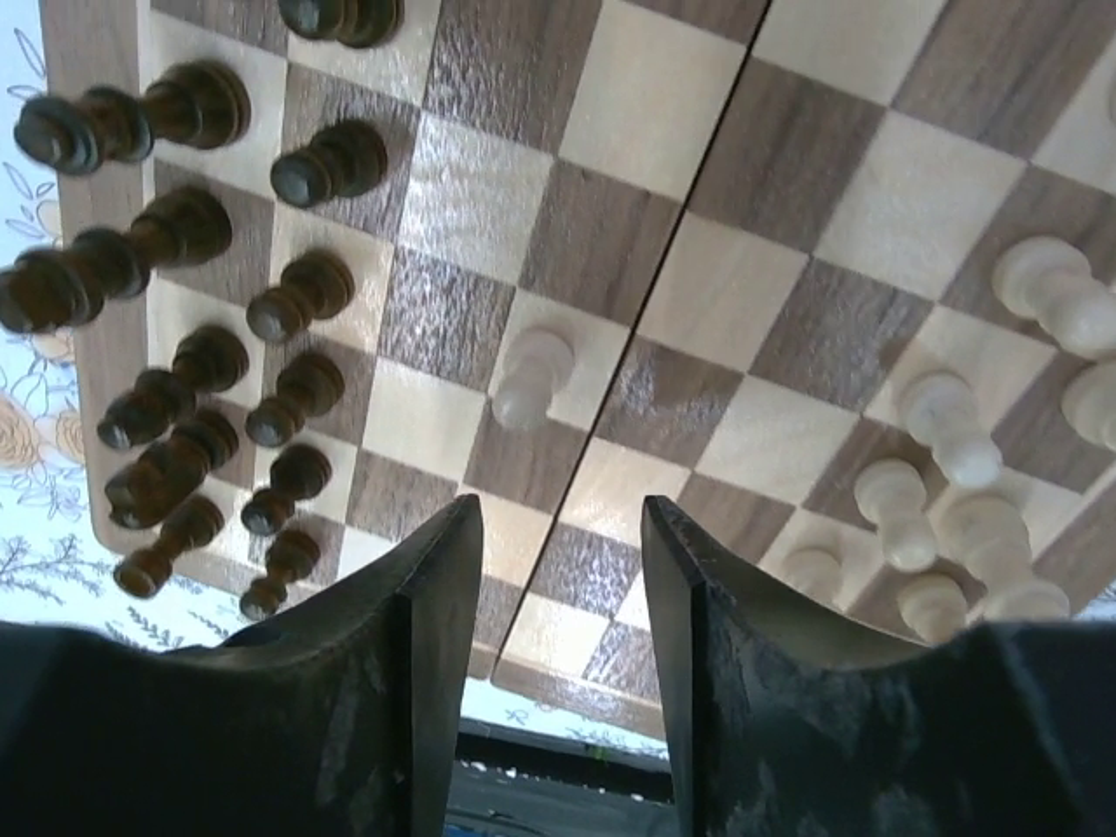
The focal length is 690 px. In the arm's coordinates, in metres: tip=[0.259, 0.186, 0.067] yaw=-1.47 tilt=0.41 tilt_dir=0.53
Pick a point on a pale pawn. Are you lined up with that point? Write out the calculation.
Pale pawn: pixel (890, 489)
Where the gripper would land: (580, 440)
Error right in the image ≈ 0.075 m
Error up in the image ≈ -0.003 m
Image right, in the arm's axes = (cos(yaw), sin(yaw)) = (cos(-1.47), sin(-1.47)) = (0.101, -0.995)
Image up, in the arm's axes = (-sin(yaw), cos(yaw)) = (0.995, 0.101)
Move = error right · image right + error up · image up = 0.075 · (0.101, -0.995) + (-0.003) · (0.995, 0.101) = (0.005, -0.075) m
New position = tip + move = (0.259, 0.186) + (0.005, -0.075) = (0.264, 0.111) m
Distance to move = √(0.005² + (-0.075)²) = 0.075 m
Lined up (within 0.02 m)? 0.075 ≥ 0.02, so no
